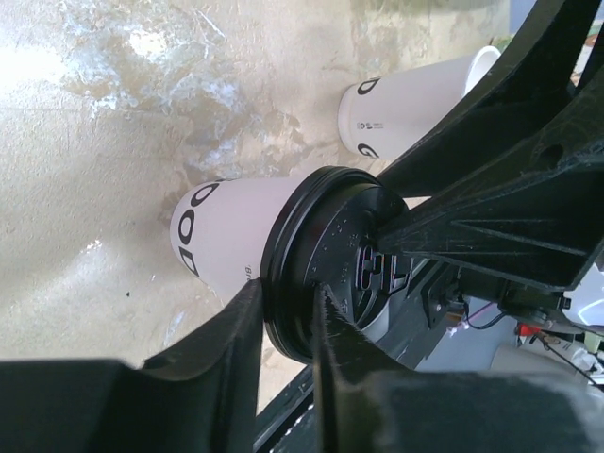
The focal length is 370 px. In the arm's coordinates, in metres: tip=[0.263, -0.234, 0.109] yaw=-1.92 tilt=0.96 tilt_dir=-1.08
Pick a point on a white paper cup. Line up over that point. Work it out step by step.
White paper cup: pixel (387, 112)
Going straight down, the gripper lands at: (287, 290)
Gap right in the image ≈ 0.144 m
Gap up in the image ≈ 0.087 m
Image right, in the arm's axes = (cos(yaw), sin(yaw)) = (cos(-1.92), sin(-1.92)) = (-0.342, -0.940)
Image up, in the arm's axes = (-sin(yaw), cos(yaw)) = (0.940, -0.342)
Move = gap right * image right + gap up * image up = 0.144 * (-0.342, -0.940) + 0.087 * (0.940, -0.342) = (0.033, -0.165) m
Goal = tip + move = (0.263, -0.234) + (0.033, -0.165) = (0.296, -0.399) m
Length of the move = sqrt(0.033^2 + (-0.165)^2) = 0.168 m
Lined up before moving (within 0.02 m)? 0.168 >= 0.02, so no
